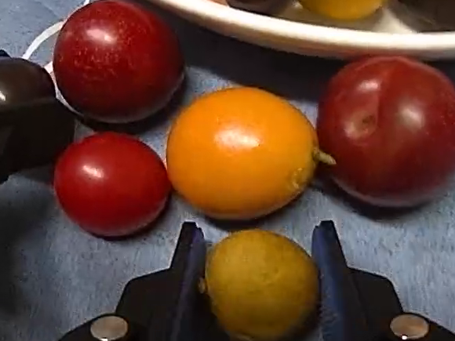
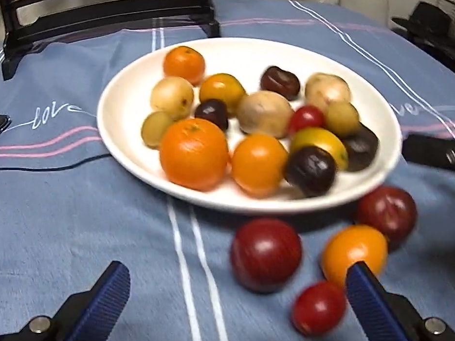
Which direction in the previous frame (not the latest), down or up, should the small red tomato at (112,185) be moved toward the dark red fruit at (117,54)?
up
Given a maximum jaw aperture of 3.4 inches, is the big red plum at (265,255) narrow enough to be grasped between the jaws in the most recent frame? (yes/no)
yes
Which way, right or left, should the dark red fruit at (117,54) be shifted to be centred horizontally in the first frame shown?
right
